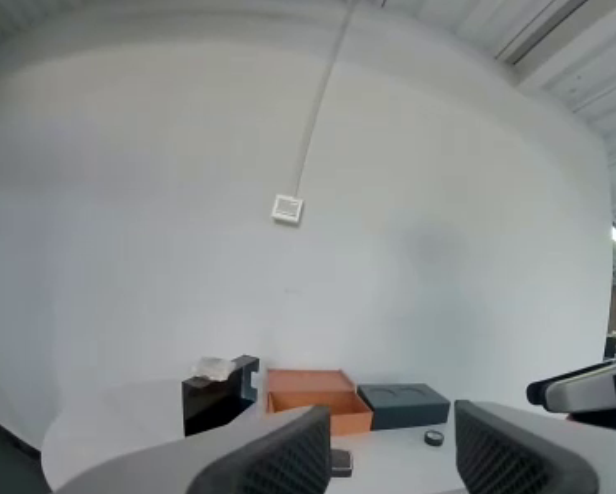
Query: i need the depth for pixel (x=521, y=164)
Result: 90.9 cm.
Query: i need the depth for pixel (x=587, y=200)
Result: 88.4 cm.
Query: i need the depth for pixel (x=514, y=136)
Result: 93.4 cm.
Query: i need the depth for pixel (x=227, y=78)
Result: 97.1 cm.
Query: i need the depth for pixel (x=360, y=453)
Result: 41.4 cm.
